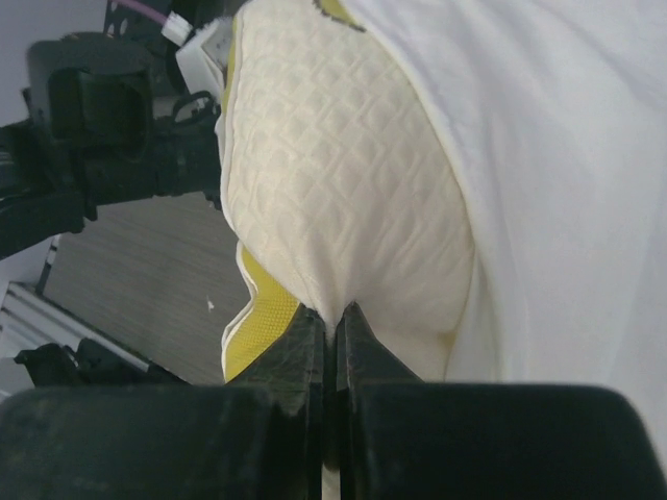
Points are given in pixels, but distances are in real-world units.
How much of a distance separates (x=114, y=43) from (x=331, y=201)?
23.9 centimetres

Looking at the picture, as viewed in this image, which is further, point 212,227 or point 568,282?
point 212,227

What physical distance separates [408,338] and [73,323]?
0.65m

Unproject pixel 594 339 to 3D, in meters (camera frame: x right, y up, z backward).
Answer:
(0.181, -0.062, -0.306)

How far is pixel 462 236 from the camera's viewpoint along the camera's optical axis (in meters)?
0.17

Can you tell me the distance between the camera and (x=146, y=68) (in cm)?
28.8

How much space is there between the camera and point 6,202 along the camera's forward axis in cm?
27.9

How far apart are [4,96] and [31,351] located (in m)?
0.39

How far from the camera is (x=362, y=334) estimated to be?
107 mm

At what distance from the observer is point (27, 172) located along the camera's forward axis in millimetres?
286

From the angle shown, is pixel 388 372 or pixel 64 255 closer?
pixel 388 372

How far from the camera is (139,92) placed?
289 mm

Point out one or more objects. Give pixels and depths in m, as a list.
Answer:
- pillowcase (614, 207): 0.303 m

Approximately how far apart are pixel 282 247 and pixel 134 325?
54.3 centimetres

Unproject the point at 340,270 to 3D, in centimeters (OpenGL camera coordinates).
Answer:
(0.2, -0.6, -13.5)

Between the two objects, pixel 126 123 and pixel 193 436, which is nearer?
pixel 193 436

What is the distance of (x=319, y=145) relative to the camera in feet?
0.48

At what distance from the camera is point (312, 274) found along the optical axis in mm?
130
